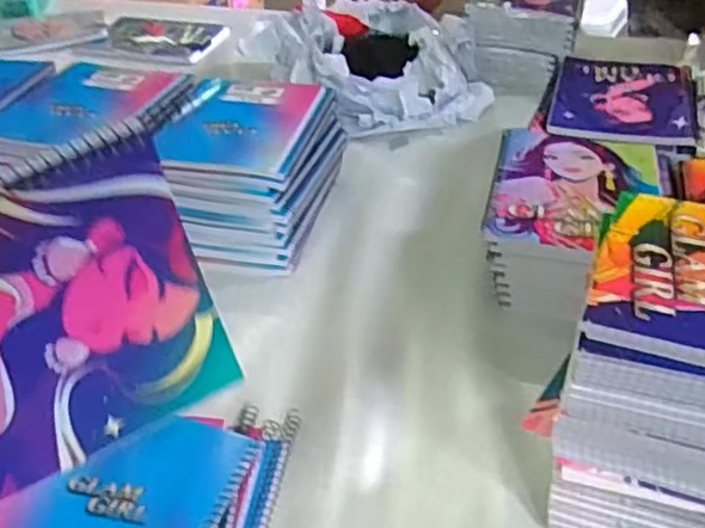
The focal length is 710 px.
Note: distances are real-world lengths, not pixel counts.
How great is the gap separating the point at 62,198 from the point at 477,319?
427mm

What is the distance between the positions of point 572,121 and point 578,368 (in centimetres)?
43.8

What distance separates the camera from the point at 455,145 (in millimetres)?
934

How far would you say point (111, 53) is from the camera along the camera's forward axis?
1.24 m

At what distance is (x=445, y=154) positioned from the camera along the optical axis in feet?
3.01

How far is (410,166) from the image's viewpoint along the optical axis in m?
0.89

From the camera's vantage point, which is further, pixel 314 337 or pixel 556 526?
pixel 314 337

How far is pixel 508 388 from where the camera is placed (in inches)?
23.18

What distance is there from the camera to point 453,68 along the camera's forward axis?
1.00 meters

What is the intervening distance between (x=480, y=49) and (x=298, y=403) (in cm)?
66.0

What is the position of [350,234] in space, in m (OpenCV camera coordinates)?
(-0.002, -0.032, 0.776)

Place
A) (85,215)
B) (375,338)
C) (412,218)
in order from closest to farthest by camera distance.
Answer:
(85,215), (375,338), (412,218)

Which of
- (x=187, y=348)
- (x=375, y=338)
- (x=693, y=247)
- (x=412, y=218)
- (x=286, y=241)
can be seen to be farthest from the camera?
(x=412, y=218)

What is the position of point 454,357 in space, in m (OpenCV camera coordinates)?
(0.089, 0.082, 0.617)

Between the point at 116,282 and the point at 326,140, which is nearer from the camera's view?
the point at 116,282

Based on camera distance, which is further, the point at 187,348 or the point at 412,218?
the point at 412,218

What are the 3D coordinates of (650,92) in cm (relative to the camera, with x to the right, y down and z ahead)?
(34.8, -20.0, 82.1)

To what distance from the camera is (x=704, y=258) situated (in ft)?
1.41

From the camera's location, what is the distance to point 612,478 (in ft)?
1.48

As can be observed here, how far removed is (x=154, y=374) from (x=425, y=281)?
0.39 metres

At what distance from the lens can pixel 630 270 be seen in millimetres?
423

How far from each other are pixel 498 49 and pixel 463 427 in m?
0.66

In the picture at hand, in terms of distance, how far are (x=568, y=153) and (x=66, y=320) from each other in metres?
0.54
